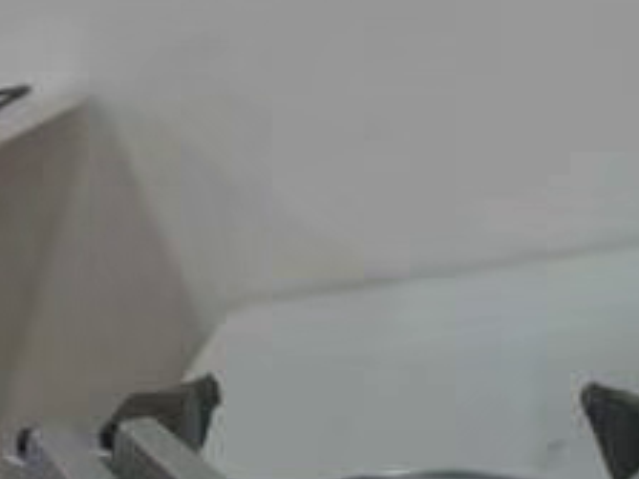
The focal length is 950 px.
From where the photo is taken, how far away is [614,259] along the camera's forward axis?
705 millimetres

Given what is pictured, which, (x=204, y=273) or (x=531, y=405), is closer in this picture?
(x=531, y=405)

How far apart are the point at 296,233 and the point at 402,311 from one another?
0.409ft

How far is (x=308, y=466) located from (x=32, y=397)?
1.371 feet

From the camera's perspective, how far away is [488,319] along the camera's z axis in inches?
26.14

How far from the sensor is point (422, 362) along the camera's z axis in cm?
62.4

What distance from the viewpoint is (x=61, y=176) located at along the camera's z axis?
805mm

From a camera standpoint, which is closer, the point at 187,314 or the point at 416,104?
the point at 416,104

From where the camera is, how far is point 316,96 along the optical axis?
0.742 m

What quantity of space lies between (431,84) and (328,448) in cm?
30.2

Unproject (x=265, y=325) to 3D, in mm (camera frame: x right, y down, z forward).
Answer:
(-41, 65, 743)

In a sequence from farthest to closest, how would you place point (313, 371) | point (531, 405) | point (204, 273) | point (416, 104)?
1. point (204, 273)
2. point (416, 104)
3. point (313, 371)
4. point (531, 405)

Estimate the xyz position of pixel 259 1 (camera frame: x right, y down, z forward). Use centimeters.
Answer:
(-4.6, -18.5, 72.6)

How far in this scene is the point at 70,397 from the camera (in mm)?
874

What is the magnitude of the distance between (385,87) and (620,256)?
0.222 metres

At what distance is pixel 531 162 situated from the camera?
0.726 m

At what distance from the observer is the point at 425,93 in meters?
0.724

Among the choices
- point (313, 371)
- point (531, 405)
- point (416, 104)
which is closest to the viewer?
point (531, 405)

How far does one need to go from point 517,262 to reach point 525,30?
18.2 cm

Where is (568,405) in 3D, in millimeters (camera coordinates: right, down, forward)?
(142, 94, 536)

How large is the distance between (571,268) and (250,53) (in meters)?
0.299

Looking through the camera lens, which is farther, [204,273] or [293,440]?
[204,273]

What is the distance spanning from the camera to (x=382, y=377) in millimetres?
620
